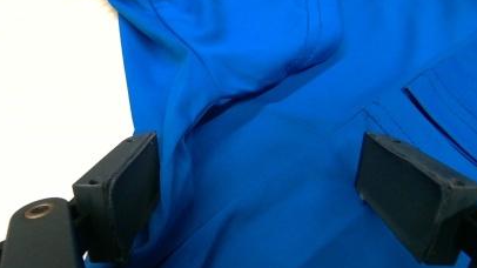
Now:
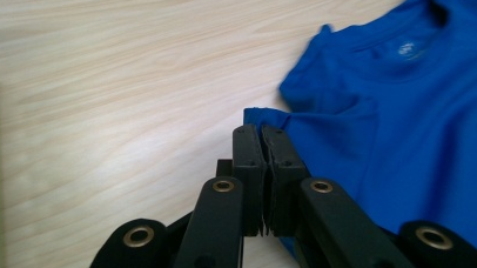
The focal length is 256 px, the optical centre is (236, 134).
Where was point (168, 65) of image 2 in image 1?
out of view
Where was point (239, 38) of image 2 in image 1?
out of view
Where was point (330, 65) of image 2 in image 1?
out of view
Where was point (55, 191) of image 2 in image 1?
out of view
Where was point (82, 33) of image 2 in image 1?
out of view
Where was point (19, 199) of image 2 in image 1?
out of view
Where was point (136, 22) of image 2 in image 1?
out of view
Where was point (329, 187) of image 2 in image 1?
on the gripper
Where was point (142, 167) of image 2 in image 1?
out of view
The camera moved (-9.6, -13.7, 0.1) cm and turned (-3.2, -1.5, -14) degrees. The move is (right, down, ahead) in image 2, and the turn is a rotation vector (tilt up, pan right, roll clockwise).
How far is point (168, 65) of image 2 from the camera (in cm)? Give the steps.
Match in image 1: out of view, so can't triangulate
Depth ≈ 19.1 cm
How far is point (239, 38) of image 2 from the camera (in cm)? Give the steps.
Match in image 1: out of view, so can't triangulate
Depth ≈ 20.7 cm
